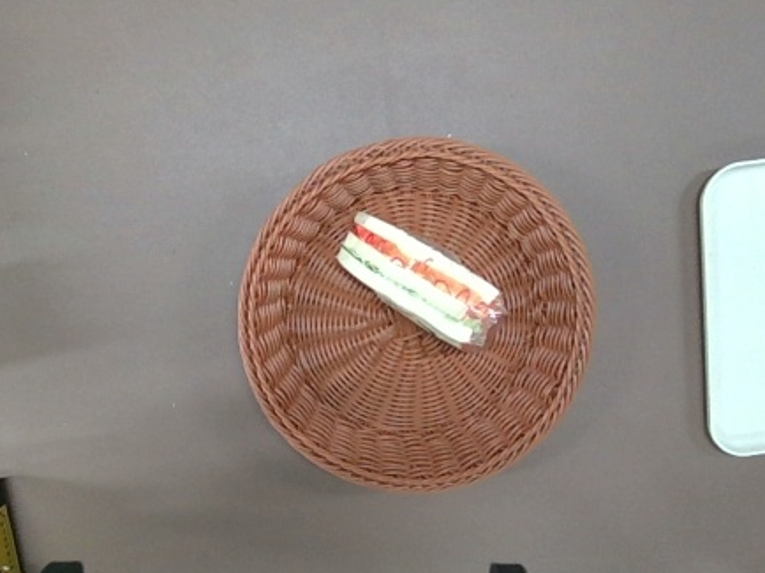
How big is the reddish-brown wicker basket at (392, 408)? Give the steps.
Real size ≈ 28.9 cm
Opposite edges: (240, 314), (593, 314)
Size in pixels = 593 − 240 = 353 px
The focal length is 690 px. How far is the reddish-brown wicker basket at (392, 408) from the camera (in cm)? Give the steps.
Depth = focal length × real size ÷ size in pixels = 690 × 28.9 ÷ 353 = 56.5 cm
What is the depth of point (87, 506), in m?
0.646
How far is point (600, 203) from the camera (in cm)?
59.8
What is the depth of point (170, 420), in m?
0.632
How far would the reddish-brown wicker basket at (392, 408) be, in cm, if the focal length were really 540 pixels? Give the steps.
Depth = focal length × real size ÷ size in pixels = 540 × 28.9 ÷ 353 = 44.2 cm
